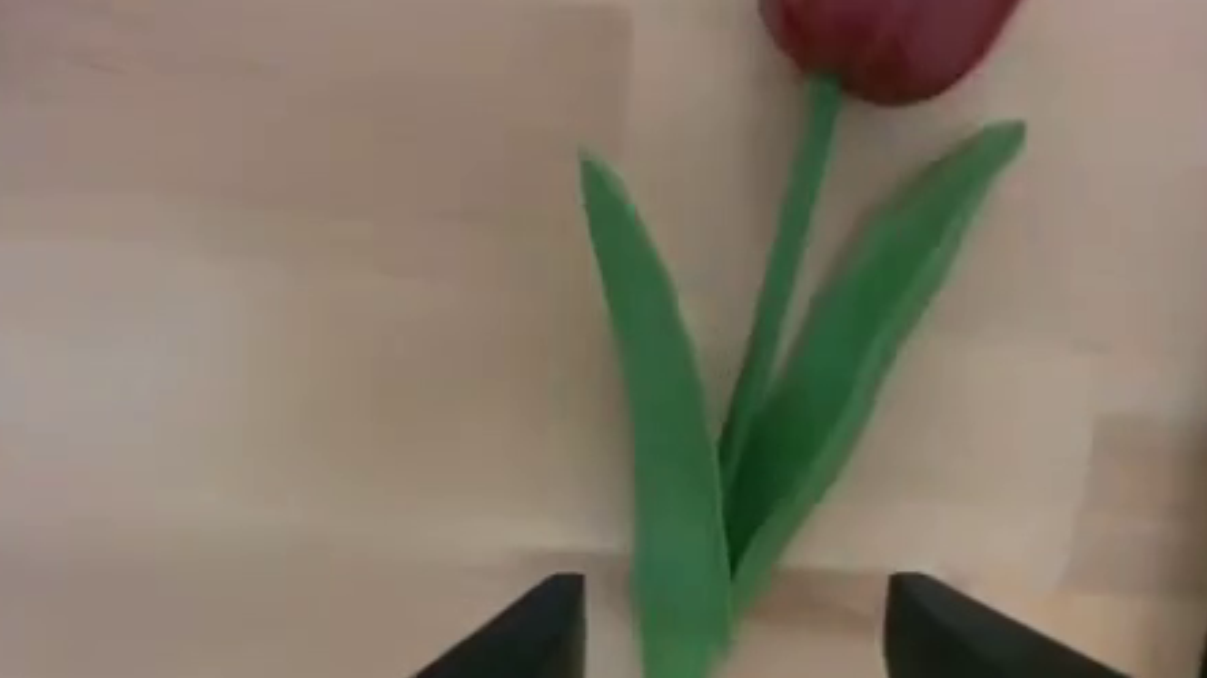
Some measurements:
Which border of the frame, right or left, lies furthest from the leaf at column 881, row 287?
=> left
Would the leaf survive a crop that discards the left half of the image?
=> yes
